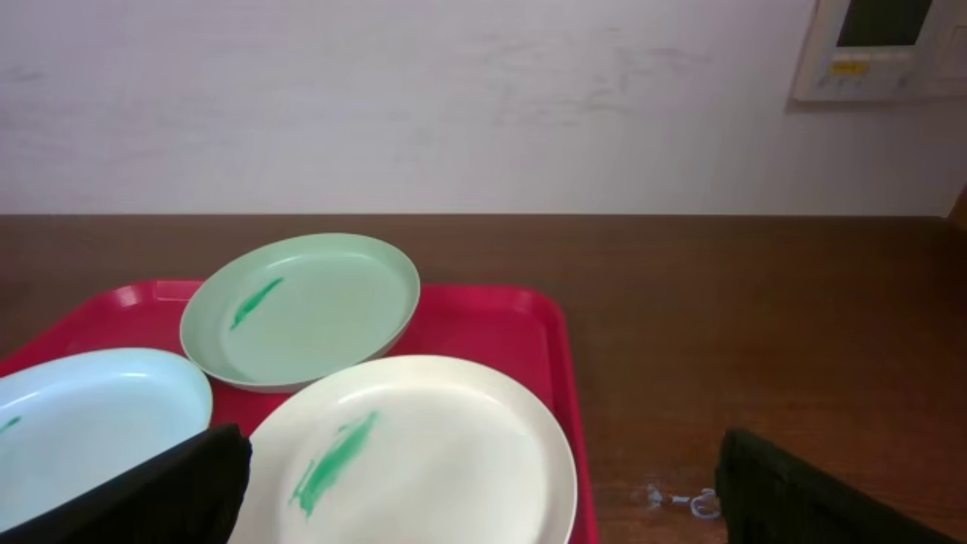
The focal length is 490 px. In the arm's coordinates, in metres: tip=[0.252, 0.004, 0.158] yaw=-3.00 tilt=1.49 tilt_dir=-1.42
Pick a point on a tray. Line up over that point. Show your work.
Tray: at (514, 327)
Spot straight below the gripper: below the image
Error right in the image ≈ 0.024 m
Error up in the image ≈ 0.272 m
Image right, in the arm's axes = (cos(yaw), sin(yaw)) = (cos(-3.00), sin(-3.00)) = (-0.990, -0.141)
Image up, in the arm's axes = (-sin(yaw), cos(yaw)) = (0.141, -0.990)
Move = error right * image right + error up * image up = 0.024 * (-0.990, -0.141) + 0.272 * (0.141, -0.990) = (0.015, -0.273) m
Target = tip + move = (0.252, 0.004) + (0.015, -0.273) = (0.267, -0.269) m
Length of the move = sqrt(0.015^2 + (-0.273)^2) = 0.273 m
Already lined up (within 0.02 m)? 0.273 >= 0.02, so no
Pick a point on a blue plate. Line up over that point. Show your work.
Blue plate: at (91, 423)
Spot straight below the gripper: below the image
Error right in the image ≈ -0.261 m
Error up in the image ≈ 0.161 m
Image right, in the arm's axes = (cos(yaw), sin(yaw)) = (cos(-3.00), sin(-3.00)) = (-0.990, -0.141)
Image up, in the arm's axes = (-sin(yaw), cos(yaw)) = (0.141, -0.990)
Move = error right * image right + error up * image up = -0.261 * (-0.990, -0.141) + 0.161 * (0.141, -0.990) = (0.281, -0.123) m
Target = tip + move = (0.252, 0.004) + (0.281, -0.123) = (0.533, -0.119) m
Length of the move = sqrt(0.281^2 + (-0.123)^2) = 0.307 m
Already lined up (within 0.02 m)? 0.307 >= 0.02, so no
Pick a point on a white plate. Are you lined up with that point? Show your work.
White plate: at (416, 452)
Spot straight below the gripper: below the image
Error right in the image ≈ -0.044 m
Error up in the image ≈ 0.141 m
Image right, in the arm's axes = (cos(yaw), sin(yaw)) = (cos(-3.00), sin(-3.00)) = (-0.990, -0.141)
Image up, in the arm's axes = (-sin(yaw), cos(yaw)) = (0.141, -0.990)
Move = error right * image right + error up * image up = -0.044 * (-0.990, -0.141) + 0.141 * (0.141, -0.990) = (0.063, -0.133) m
Target = tip + move = (0.252, 0.004) + (0.063, -0.133) = (0.315, -0.129) m
Length of the move = sqrt(0.063^2 + (-0.133)^2) = 0.147 m
Lined up (within 0.02 m)? 0.147 >= 0.02, so no
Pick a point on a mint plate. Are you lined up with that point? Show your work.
Mint plate: at (302, 309)
Spot straight below the gripper: below the image
Error right in the image ≈ -0.163 m
Error up in the image ≈ 0.295 m
Image right, in the arm's axes = (cos(yaw), sin(yaw)) = (cos(-3.00), sin(-3.00)) = (-0.990, -0.141)
Image up, in the arm's axes = (-sin(yaw), cos(yaw)) = (0.141, -0.990)
Move = error right * image right + error up * image up = -0.163 * (-0.990, -0.141) + 0.295 * (0.141, -0.990) = (0.203, -0.269) m
Target = tip + move = (0.252, 0.004) + (0.203, -0.269) = (0.455, -0.265) m
Length of the move = sqrt(0.203^2 + (-0.269)^2) = 0.337 m
Lined up (within 0.02 m)? 0.337 >= 0.02, so no
